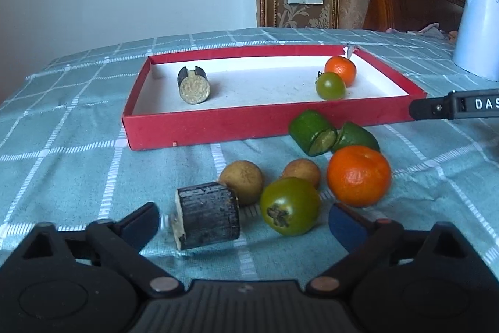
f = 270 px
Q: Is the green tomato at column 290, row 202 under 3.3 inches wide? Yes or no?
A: yes
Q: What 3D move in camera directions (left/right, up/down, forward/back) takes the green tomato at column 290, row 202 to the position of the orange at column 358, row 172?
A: right by 1.8 inches, then up by 0.5 inches, then forward by 0.7 inches
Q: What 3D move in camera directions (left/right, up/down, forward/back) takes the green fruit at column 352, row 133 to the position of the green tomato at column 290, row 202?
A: left by 2.4 inches, then down by 1.5 inches, then back by 2.5 inches
